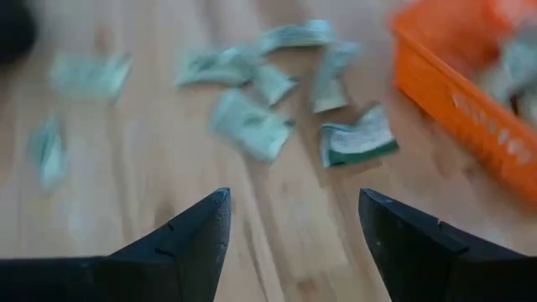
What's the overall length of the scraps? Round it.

~6 cm.

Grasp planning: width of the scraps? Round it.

~3 cm.

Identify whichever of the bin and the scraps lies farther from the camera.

The scraps.

